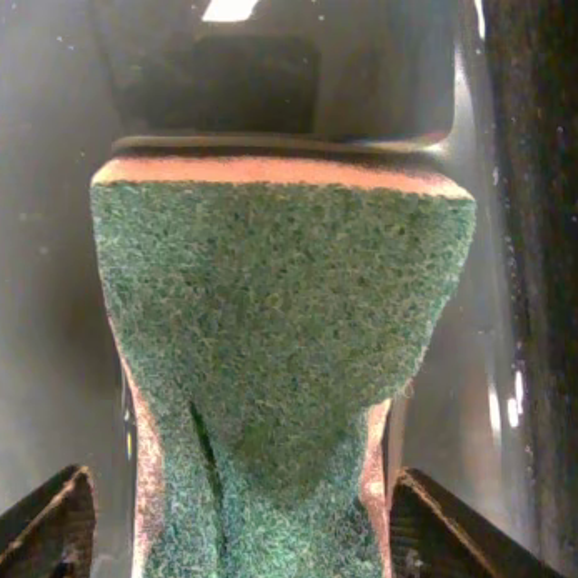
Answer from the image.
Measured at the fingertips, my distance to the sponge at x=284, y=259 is 5 cm.
